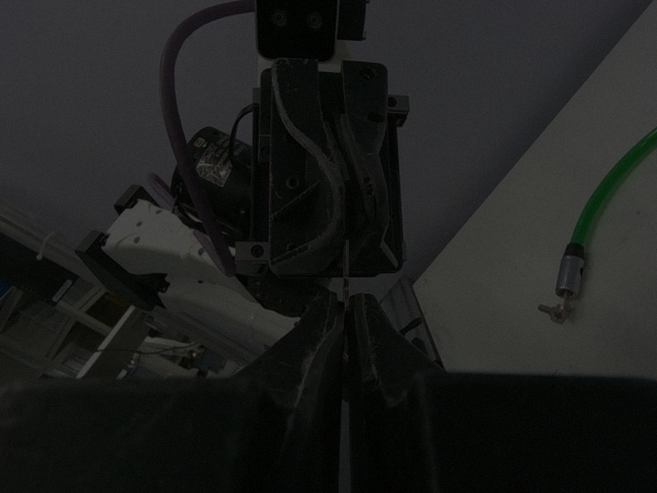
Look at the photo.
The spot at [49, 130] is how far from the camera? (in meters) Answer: Around 0.70 meters.
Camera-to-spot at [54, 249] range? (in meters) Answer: Around 0.75 meters.
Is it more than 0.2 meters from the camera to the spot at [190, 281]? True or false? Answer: True.
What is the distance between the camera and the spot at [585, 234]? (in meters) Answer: Around 0.45 meters.
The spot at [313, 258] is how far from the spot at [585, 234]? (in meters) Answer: Around 0.40 meters.
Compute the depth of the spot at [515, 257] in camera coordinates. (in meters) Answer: Around 0.55 meters.
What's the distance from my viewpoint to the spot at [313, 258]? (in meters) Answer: Around 0.16 meters.
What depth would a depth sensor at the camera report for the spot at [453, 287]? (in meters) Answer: Around 0.64 meters.
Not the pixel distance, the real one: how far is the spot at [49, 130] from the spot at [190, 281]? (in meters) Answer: Around 0.40 meters.
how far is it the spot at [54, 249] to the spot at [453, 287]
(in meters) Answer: Around 0.64 meters.
